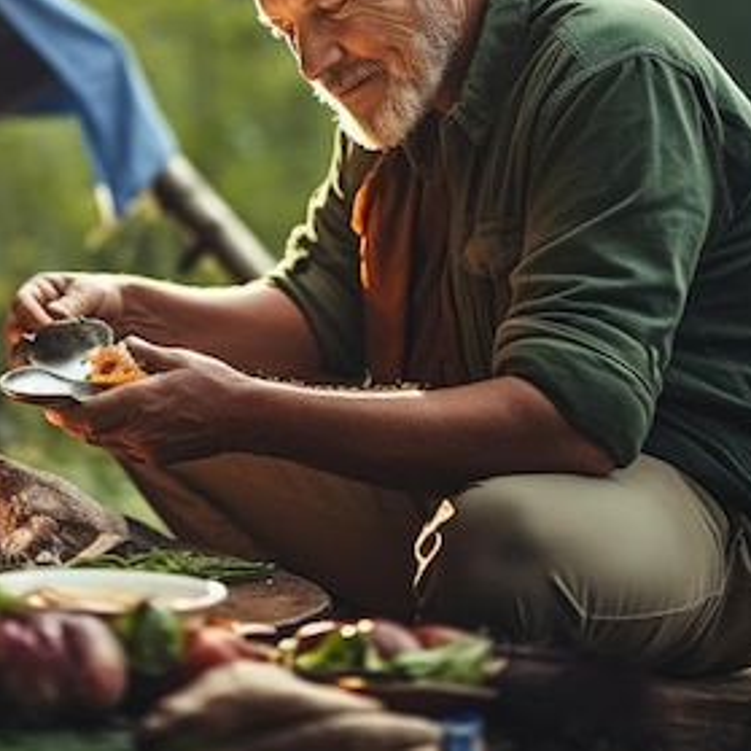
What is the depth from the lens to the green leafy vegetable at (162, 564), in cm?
377.9
